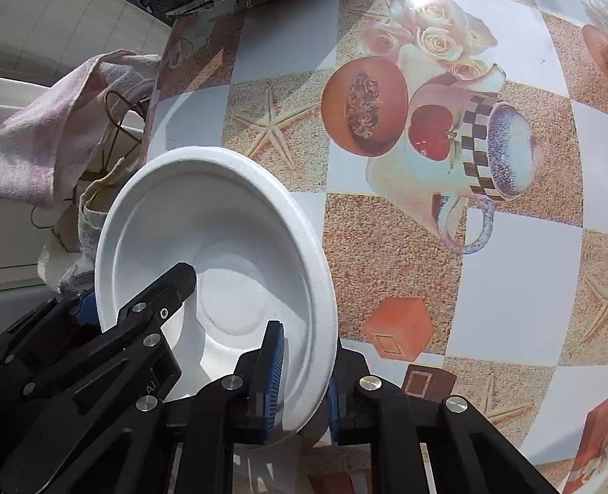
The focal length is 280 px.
(1) Please report the distance between the lens and the point at x=100, y=76. (in meters) Leave out the unit.
Solution: 0.235
(2) distance from camera to the point at x=172, y=303? (in meters) Leave out the unit.
Solution: 0.122
(3) the depth at the point at x=208, y=205? (in meters) Leave out the unit.
Solution: 0.122
(4) Would the point at x=373, y=228 be farther from the viewpoint than the point at x=149, y=333? Reply YES or NO.
Solution: YES
(5) Estimate the distance from the camera to the point at x=363, y=471. (in meters) Leave out the unit.
Solution: 0.119
(6) Please estimate how far the point at x=172, y=303 lies from the point at x=208, y=205. (in meters) Leave out the unit.
Solution: 0.050
